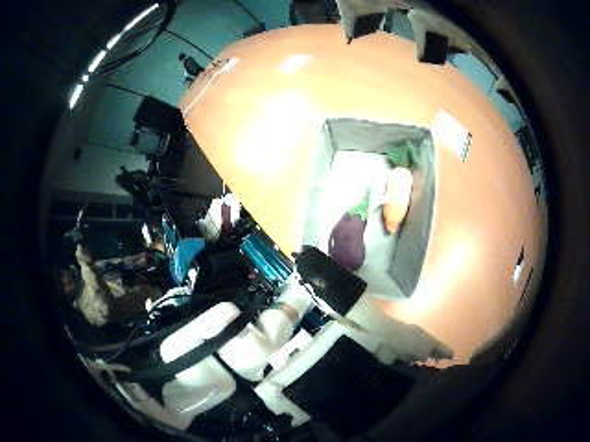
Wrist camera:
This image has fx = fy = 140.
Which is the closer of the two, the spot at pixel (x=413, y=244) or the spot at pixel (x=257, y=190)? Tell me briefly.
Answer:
It's the spot at pixel (x=413, y=244).
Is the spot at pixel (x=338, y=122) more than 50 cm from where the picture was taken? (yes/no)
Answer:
no
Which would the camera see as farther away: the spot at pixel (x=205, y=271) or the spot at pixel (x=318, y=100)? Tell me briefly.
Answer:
The spot at pixel (x=205, y=271), by depth.
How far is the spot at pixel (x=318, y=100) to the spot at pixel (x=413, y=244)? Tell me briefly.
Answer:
Roughly 58.0 cm.
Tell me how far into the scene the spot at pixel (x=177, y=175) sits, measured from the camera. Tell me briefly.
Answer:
I'd say 270.7 cm.
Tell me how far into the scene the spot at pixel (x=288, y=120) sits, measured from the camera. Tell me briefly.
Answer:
About 48.1 cm from the camera.
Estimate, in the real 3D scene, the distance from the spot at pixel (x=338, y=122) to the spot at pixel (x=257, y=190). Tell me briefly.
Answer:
It comes to 36.6 cm.
